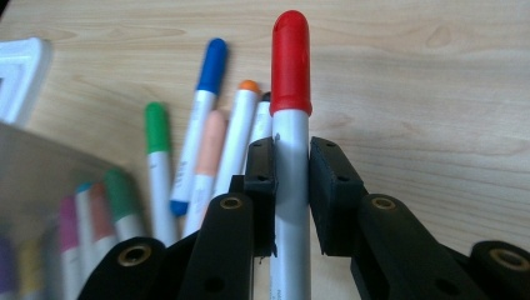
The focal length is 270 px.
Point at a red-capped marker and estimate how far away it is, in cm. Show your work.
Location: (290, 118)
Edges: (275, 155), (308, 155)
Span in the image = 308 - 275 = 33 px
Real span ≈ 1.2 cm
Depth = focal length × real span / span in the image = 270 × 1.2 / 33 = 9.8 cm
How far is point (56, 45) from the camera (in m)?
0.339
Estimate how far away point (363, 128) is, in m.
0.162
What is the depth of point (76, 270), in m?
0.195
